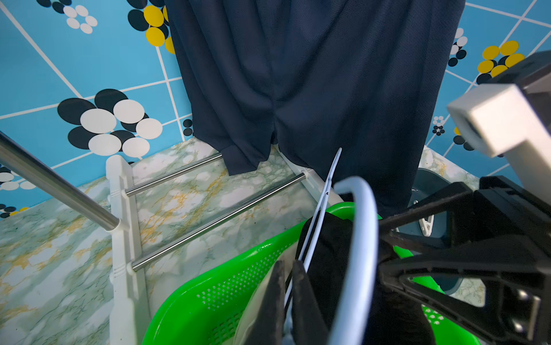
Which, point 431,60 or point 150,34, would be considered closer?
point 431,60

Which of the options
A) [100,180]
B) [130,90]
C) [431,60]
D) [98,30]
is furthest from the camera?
[100,180]

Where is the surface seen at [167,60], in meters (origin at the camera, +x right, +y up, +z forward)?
(-0.262, 0.214, 0.430)

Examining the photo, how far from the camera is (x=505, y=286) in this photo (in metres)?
0.108

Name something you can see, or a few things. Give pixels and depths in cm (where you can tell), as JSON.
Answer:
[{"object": "dark tub", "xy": [432, 182], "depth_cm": 46.6}, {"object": "white clothespin", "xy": [427, 224]}]

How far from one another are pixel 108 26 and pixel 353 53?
428mm

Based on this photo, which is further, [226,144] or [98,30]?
[226,144]

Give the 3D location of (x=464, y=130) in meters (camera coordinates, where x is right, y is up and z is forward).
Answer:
(0.118, 0.019, 0.126)

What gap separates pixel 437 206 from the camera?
155mm

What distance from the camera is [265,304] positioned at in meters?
0.068

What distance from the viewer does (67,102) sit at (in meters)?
0.368

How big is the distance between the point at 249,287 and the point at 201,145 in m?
0.387

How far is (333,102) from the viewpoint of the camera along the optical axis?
0.292 meters

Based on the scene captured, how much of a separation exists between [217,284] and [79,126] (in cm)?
42.1

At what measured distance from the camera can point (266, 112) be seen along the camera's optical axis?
376 mm

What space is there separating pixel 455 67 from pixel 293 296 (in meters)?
0.697

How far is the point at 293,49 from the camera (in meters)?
0.264

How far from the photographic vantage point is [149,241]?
1.281 feet
